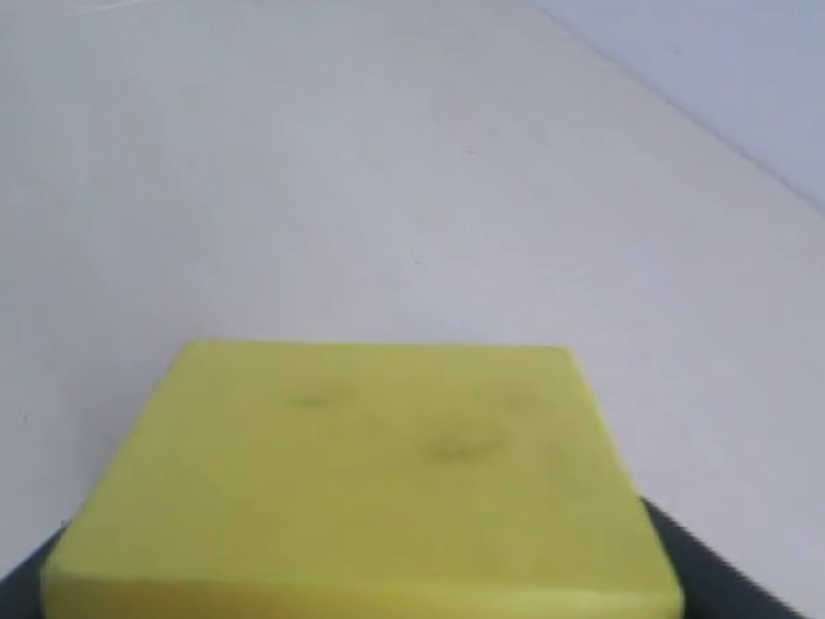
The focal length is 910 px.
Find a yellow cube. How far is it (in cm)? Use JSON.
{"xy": [352, 570], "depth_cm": 8.1}
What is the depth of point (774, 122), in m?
0.557
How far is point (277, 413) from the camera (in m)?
0.108
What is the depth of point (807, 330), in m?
0.453
